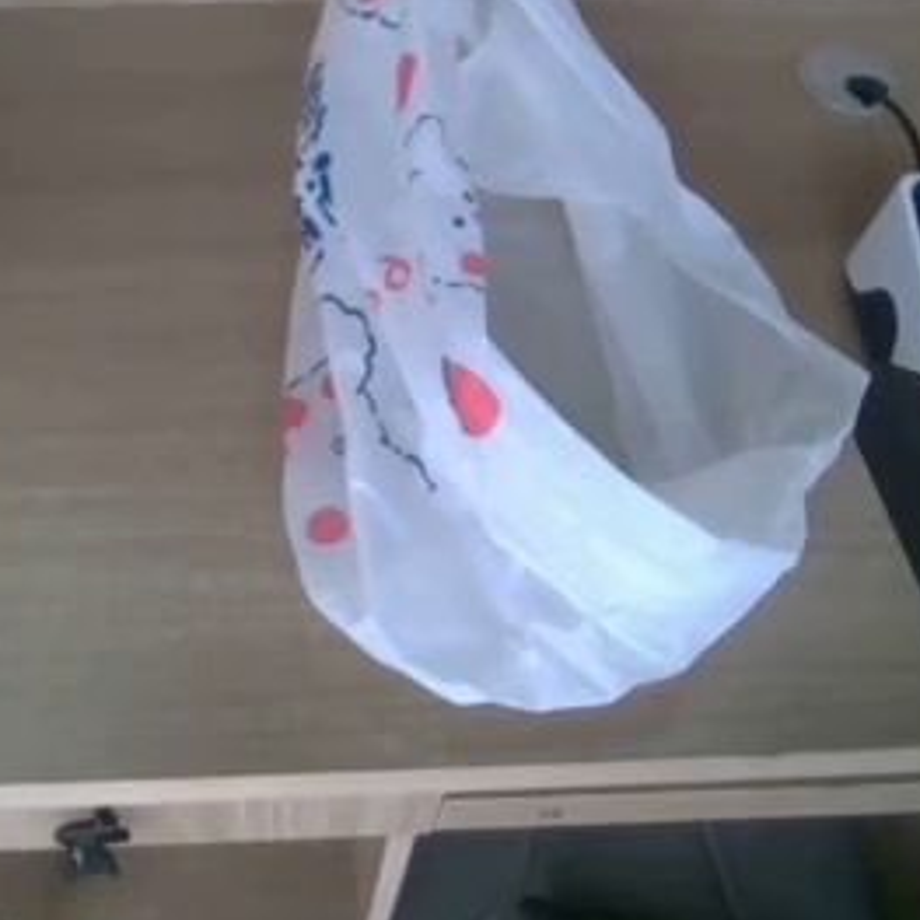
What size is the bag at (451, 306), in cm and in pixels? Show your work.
Actual span ≈ 26.4 cm
Opposite edges: (305, 111), (706, 645)
Apparent span = sqrt((706 - 305)^2 + (645 - 111)^2) = 668 px
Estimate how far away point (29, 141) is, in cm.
62.5
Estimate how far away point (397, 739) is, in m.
0.445
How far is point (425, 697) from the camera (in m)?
0.454
